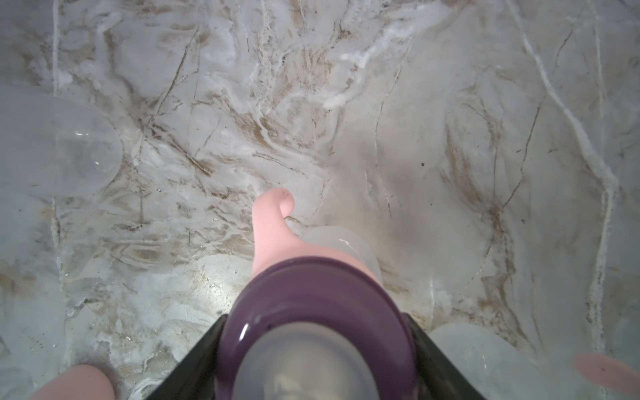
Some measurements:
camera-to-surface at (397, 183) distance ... 20.8 centimeters
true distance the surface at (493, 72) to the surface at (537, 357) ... 23.9 centimeters
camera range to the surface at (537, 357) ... 19.5 centimeters
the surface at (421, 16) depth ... 21.1 centimeters
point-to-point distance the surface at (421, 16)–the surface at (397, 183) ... 14.9 centimeters
